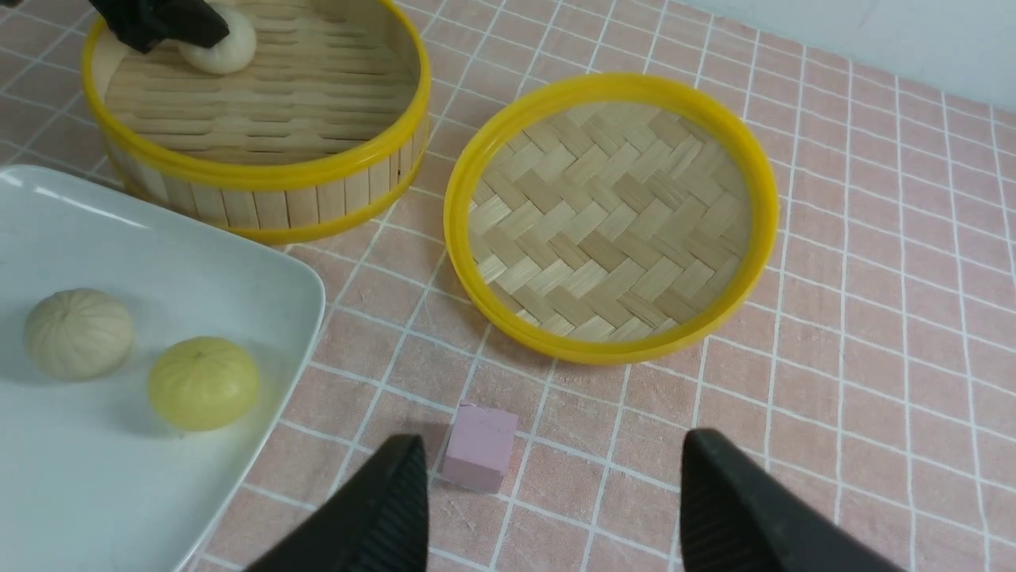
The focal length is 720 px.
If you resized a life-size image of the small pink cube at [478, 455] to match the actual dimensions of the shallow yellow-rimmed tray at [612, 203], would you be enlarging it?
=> yes
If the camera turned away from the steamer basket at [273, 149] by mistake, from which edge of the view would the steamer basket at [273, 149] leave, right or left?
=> left
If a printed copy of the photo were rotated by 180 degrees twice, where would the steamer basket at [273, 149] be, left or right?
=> left
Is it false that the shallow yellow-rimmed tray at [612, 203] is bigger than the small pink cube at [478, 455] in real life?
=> no
